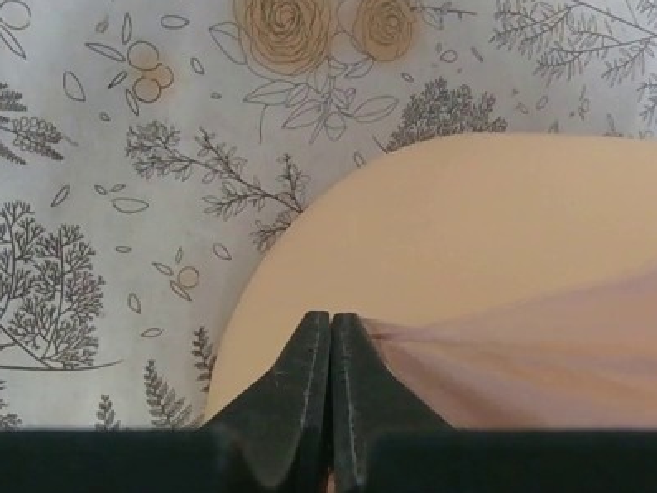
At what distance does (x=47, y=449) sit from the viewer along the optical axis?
0.035 meters

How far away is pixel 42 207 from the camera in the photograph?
206mm

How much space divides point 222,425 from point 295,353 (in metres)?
0.032

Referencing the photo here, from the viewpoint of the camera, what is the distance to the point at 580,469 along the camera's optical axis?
0.109ft

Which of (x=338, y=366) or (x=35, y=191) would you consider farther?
(x=35, y=191)

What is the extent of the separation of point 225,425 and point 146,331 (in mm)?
154

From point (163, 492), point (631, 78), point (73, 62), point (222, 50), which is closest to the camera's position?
point (163, 492)

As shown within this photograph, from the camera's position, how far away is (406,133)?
27.3cm

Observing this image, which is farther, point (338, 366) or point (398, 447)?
point (338, 366)

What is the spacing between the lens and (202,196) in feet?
0.764

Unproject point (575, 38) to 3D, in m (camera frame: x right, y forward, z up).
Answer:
(0.111, 0.313, 0.093)

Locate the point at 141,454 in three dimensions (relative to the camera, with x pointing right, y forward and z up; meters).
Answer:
(-0.009, 0.034, -0.010)

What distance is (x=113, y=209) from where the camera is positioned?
0.218m

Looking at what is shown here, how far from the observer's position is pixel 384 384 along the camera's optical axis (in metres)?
0.101

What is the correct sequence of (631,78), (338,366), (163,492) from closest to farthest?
1. (163,492)
2. (338,366)
3. (631,78)

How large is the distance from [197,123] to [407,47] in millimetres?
88

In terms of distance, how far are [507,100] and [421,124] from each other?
0.158ft

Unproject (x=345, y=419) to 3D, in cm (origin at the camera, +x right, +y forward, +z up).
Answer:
(0.2, 8.9, -2.1)

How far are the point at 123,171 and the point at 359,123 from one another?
0.291 ft

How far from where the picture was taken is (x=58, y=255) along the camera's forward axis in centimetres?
21.2

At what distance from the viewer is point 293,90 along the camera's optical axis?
9.54 inches

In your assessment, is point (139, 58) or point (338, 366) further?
point (139, 58)

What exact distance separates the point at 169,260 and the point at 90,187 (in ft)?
0.115
